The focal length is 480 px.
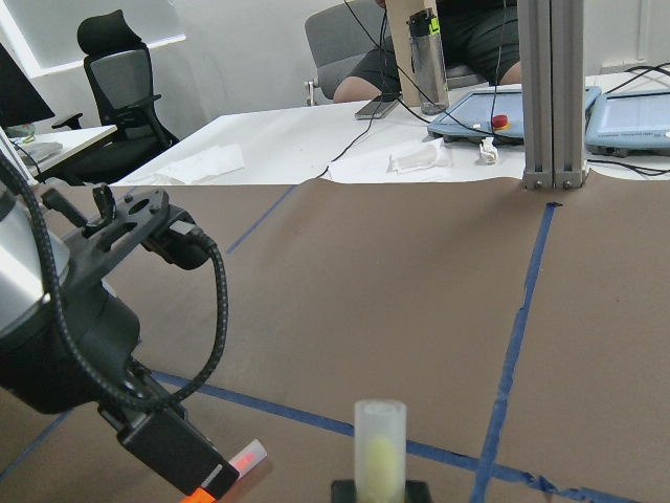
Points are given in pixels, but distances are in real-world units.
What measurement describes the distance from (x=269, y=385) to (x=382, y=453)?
0.331 metres

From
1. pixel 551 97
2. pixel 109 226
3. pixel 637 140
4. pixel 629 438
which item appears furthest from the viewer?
pixel 637 140

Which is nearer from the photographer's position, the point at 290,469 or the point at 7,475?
the point at 290,469

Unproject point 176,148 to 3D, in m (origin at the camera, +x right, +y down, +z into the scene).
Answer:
(-0.508, -0.323, 1.540)

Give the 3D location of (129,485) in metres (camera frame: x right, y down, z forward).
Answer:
(-0.169, 0.192, 0.394)

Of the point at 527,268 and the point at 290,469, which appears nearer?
the point at 290,469

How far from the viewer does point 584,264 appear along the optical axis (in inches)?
18.48

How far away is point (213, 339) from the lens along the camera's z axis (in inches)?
20.64

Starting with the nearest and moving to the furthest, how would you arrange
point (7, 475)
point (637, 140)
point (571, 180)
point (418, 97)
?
point (7, 475), point (571, 180), point (637, 140), point (418, 97)

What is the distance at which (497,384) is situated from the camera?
1.258 feet

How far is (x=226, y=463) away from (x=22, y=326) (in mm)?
148

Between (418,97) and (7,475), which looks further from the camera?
(418,97)

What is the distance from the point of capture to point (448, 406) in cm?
37.9

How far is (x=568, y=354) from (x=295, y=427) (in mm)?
229

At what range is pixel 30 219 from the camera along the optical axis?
0.248 metres

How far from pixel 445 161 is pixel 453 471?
0.717m

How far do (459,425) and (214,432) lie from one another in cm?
20.7

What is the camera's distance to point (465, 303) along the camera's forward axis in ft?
1.537

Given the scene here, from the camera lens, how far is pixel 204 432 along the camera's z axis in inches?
16.57

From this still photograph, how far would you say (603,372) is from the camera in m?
0.367

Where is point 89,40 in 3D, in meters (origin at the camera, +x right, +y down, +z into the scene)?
(-1.416, -1.202, 2.770)

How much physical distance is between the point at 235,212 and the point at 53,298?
550 mm

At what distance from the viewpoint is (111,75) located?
2875mm
